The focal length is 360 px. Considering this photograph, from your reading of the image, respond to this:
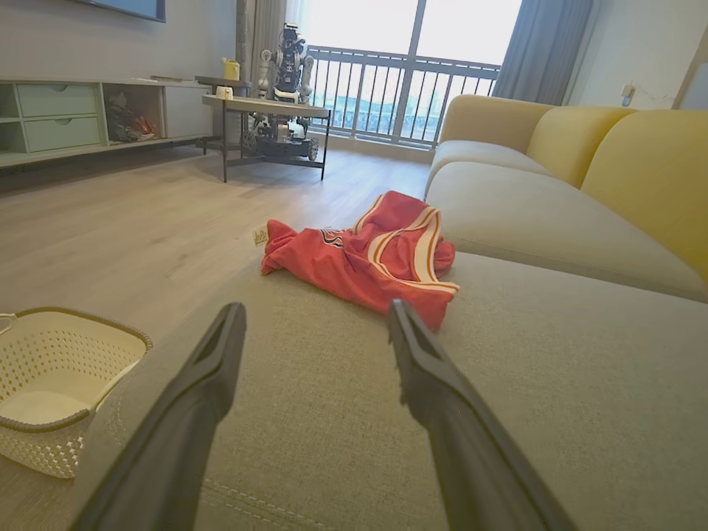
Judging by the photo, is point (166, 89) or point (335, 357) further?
point (166, 89)

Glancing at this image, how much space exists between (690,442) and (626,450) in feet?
0.20

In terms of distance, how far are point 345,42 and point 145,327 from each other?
13.364ft

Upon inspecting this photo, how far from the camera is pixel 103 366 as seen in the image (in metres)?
0.64

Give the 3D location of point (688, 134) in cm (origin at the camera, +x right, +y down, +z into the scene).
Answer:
(92.0, -36.1, 106.0)

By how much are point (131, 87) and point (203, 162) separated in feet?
2.11

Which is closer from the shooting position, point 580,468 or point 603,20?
point 580,468

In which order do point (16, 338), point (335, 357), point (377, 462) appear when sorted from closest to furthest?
point (377, 462) < point (335, 357) < point (16, 338)

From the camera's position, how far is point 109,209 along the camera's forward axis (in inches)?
60.75

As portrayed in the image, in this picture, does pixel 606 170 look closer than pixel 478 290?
No

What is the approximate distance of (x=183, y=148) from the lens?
2.98 meters

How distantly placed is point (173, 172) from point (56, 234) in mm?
1109

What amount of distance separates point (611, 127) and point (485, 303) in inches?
62.81

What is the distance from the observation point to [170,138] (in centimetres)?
240.1

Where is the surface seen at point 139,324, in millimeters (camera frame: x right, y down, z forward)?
(-563, 156, 886)

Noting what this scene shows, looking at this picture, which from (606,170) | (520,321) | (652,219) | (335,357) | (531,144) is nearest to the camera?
(335,357)

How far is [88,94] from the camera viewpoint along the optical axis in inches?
68.80

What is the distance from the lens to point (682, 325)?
44.1 centimetres

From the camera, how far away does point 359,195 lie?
241.0 cm

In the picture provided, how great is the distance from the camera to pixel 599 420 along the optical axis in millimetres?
290

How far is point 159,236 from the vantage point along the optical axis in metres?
1.38

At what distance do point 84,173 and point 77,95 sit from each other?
0.46m

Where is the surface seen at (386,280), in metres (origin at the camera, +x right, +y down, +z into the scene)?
(0.032, 0.015, 0.363)
